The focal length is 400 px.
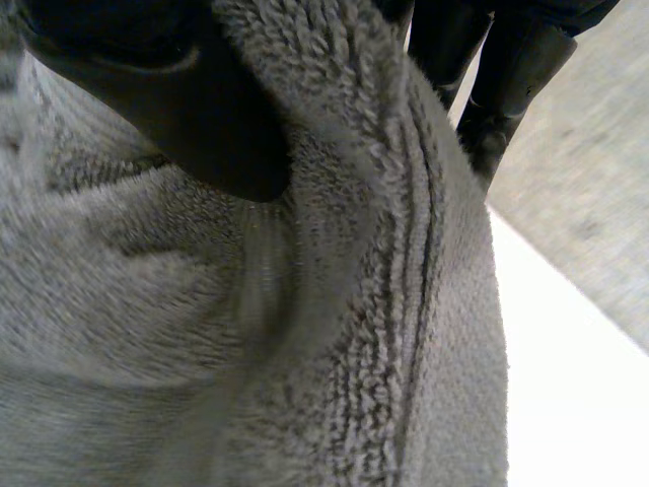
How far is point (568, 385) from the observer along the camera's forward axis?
36.3cm

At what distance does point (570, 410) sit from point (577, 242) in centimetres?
30.7

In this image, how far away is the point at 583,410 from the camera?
0.344 metres

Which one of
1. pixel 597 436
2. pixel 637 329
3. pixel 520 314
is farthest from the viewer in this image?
pixel 637 329

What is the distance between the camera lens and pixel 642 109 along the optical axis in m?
0.496

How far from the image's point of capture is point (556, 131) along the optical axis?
56.1 cm

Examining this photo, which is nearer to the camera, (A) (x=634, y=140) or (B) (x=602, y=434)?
(B) (x=602, y=434)

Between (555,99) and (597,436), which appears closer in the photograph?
(597,436)

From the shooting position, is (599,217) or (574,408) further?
(599,217)

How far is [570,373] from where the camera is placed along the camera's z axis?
0.379m

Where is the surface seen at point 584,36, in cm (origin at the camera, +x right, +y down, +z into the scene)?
(35.0, -27.1, 52.5)

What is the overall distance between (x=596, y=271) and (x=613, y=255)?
30 millimetres

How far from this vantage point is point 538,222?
0.591 meters

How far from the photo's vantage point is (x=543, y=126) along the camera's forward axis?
0.571m

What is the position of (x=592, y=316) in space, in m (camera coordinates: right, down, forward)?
(0.358, 0.100, 0.522)

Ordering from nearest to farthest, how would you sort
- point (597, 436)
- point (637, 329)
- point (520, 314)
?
point (597, 436) → point (520, 314) → point (637, 329)

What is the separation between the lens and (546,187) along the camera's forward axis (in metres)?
0.579

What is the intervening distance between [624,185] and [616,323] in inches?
7.36

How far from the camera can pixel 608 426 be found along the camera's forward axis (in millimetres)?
347

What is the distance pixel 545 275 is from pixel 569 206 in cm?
11.0

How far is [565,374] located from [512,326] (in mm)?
62

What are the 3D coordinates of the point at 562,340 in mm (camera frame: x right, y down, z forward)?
(257, 107, 422)

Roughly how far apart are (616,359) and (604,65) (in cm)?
37.1
